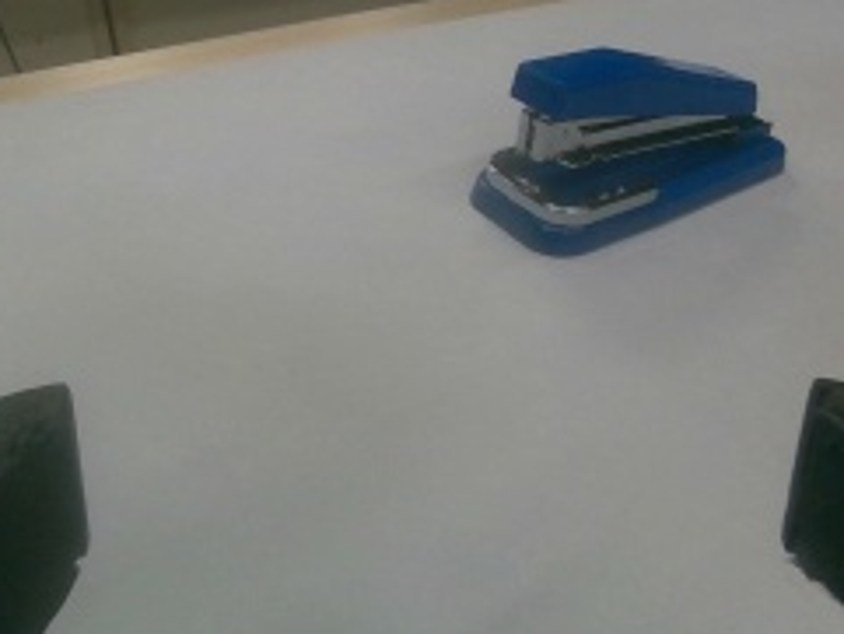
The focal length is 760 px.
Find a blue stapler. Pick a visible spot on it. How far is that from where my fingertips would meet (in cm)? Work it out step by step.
Where the fingertips would meet: pixel (422, 415), depth: about 11.4 cm
Blue stapler: pixel (642, 134), depth: about 28.7 cm
Forward = object depth - fingertip depth = 28.7 - 11.4 = 17.3 cm
Right of the fingertips: about 9.8 cm
Down from the fingertips: about -9.5 cm
Straight-line distance = sqrt(forward^2 + right^2 + down^2) = sqrt(17.3^2 + 9.8^2 + (-9.5)^2) = 22.0 cm
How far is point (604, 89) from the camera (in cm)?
25.7
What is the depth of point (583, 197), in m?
0.273
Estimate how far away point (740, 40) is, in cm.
43.5
